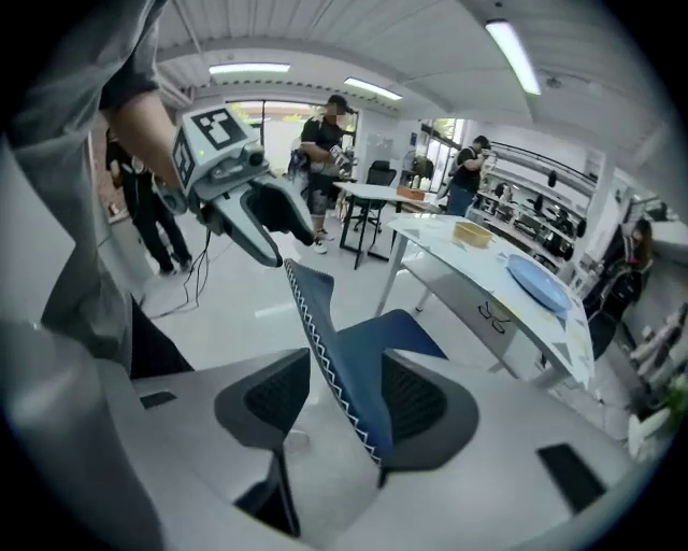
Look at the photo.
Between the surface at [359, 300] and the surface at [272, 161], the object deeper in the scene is the surface at [272, 161].
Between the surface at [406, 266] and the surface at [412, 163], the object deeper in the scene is the surface at [412, 163].
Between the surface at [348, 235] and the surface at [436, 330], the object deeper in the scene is the surface at [348, 235].
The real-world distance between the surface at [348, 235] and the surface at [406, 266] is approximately 5.4 feet.
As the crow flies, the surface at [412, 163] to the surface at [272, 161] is 14.4 feet.
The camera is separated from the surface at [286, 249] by 6.0 feet.
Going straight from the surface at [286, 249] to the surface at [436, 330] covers 5.7 feet.
